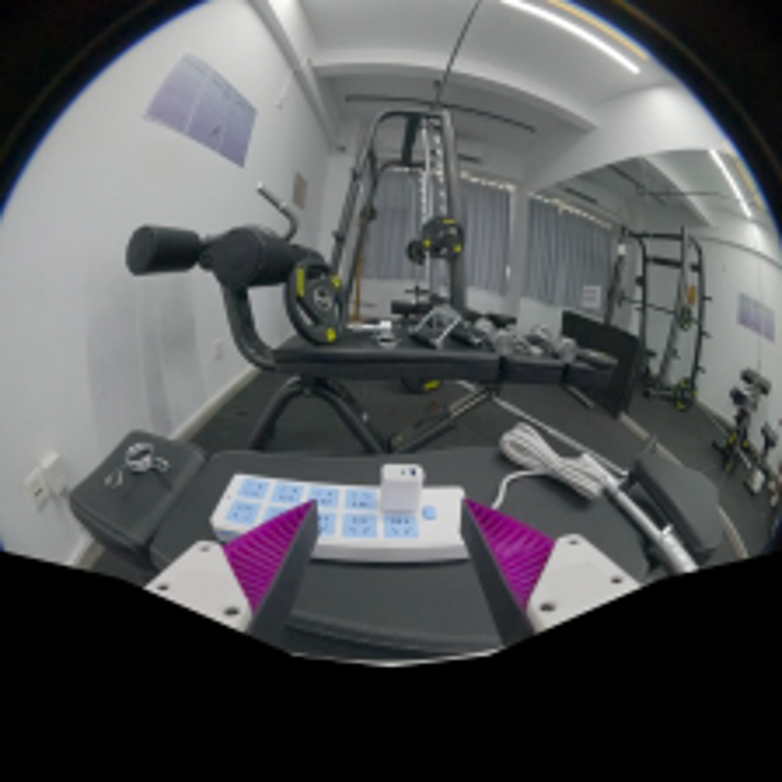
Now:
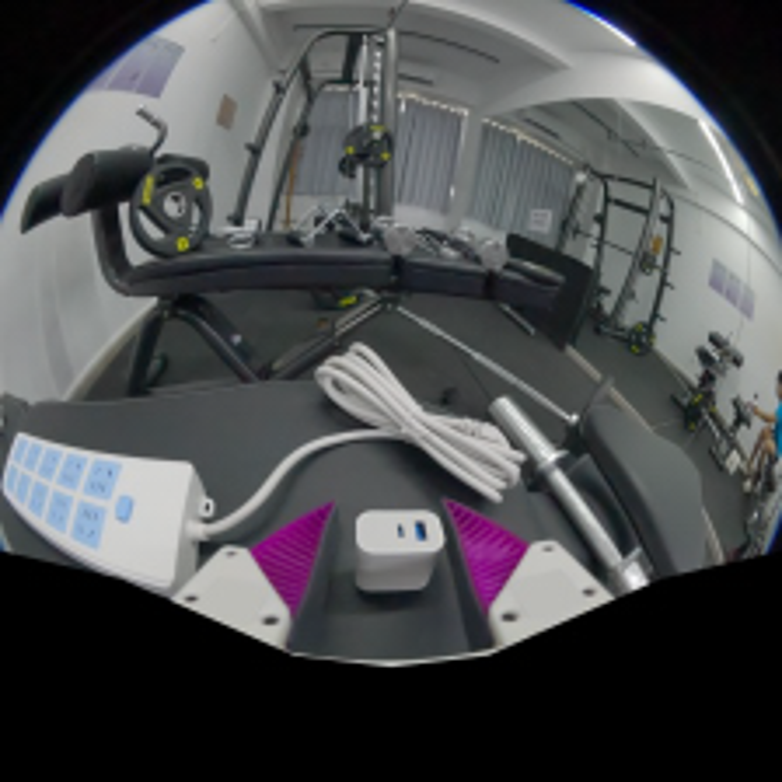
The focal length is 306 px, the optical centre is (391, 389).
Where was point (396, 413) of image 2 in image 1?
[547, 459]
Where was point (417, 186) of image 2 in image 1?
[476, 269]
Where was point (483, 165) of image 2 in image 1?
[533, 242]
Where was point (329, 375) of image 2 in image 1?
[509, 440]
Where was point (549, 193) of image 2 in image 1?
[594, 262]
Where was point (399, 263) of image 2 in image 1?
[504, 362]
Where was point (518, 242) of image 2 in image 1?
[572, 320]
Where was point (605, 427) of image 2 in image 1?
[648, 465]
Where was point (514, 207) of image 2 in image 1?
[565, 282]
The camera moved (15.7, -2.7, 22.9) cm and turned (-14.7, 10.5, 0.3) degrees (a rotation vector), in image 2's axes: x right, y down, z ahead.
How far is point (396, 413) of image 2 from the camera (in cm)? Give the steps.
Match in image 1: (547, 459)
Lens distortion: too large to triangulate
Depth ≈ 24.7 cm
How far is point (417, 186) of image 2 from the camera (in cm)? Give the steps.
Match in image 1: (476, 269)
Lens distortion: too large to triangulate
Depth ≈ 359.7 cm
